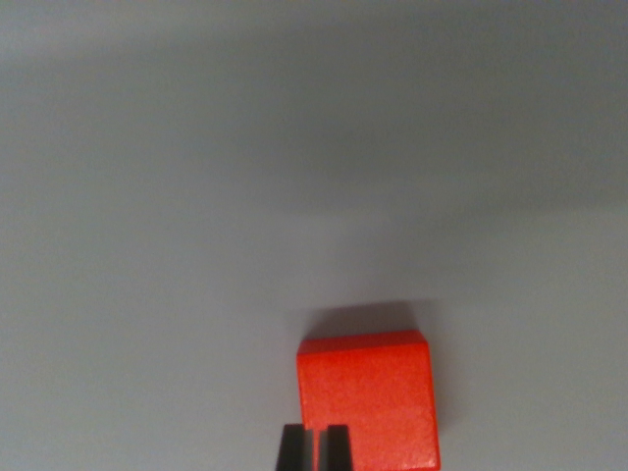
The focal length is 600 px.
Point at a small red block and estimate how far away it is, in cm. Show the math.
Location: (367, 383)
Edges: (301, 411), (433, 399)
Apparent span = sqrt((433 - 301)**2 + (411 - 399)**2) = 133 px
Actual span ~ 4.4 cm
Distance from the camera = focal length * actual span / apparent span = 600 * 4.4 / 133 = 19.8 cm
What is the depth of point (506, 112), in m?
0.21
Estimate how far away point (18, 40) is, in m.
0.21
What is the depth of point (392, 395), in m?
0.20
